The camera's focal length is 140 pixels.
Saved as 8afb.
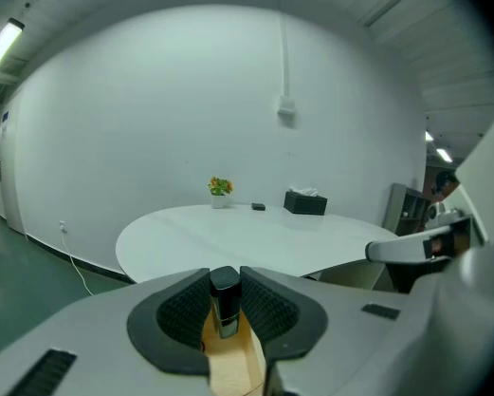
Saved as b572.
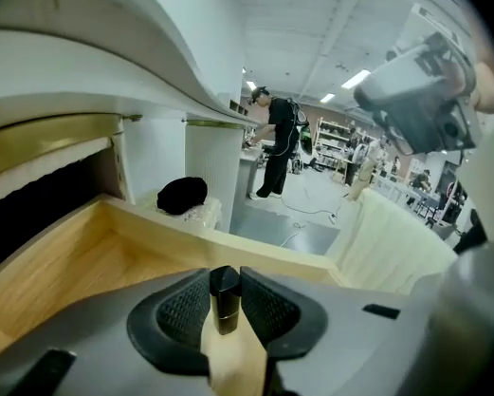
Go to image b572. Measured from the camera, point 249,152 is 178 cm away.
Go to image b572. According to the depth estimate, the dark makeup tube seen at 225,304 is 9 cm from the camera.
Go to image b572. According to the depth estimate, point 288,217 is 151 cm from the camera.
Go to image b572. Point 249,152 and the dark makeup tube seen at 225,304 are 182 cm apart.
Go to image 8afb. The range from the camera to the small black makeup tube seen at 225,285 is 10 cm.
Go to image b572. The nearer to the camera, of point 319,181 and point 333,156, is point 319,181.
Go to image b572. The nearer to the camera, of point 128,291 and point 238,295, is point 128,291.
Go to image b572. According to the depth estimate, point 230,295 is 9 cm from the camera.
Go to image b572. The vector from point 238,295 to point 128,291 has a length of 7 cm.
